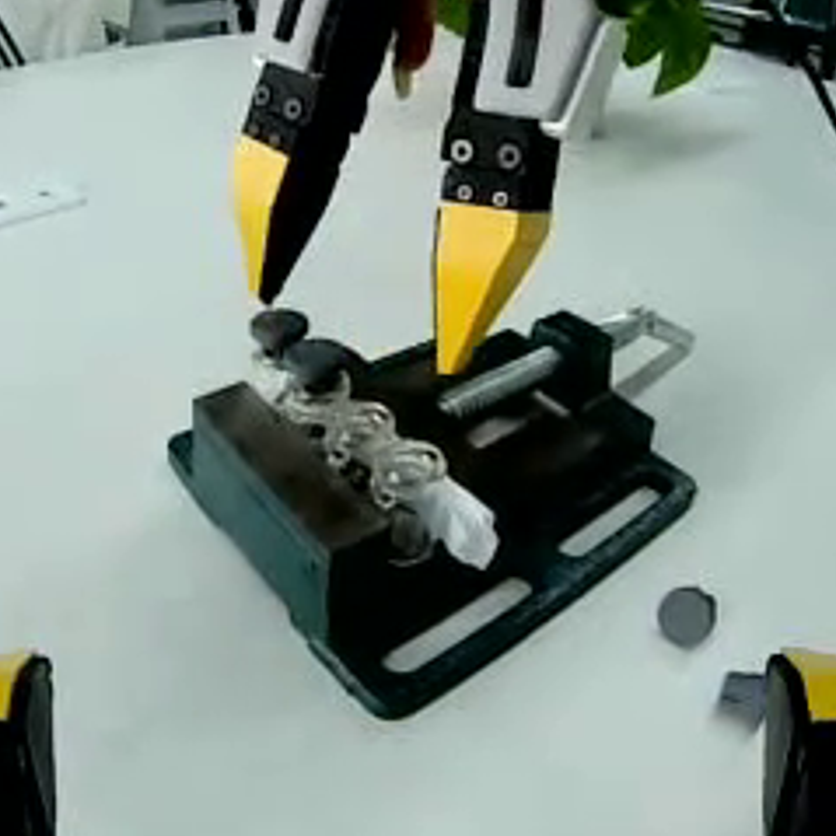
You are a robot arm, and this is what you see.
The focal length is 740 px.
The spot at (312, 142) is 12.3 cm above the table.
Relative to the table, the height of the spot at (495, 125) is 13.7 cm.
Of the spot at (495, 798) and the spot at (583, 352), the spot at (495, 798) is lower.
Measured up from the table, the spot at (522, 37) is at 15.9 cm.
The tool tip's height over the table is 7.0 cm.
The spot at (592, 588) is 0.0 cm above the table.
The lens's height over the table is 18.0 cm.
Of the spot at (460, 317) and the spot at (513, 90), the spot at (513, 90) is higher.
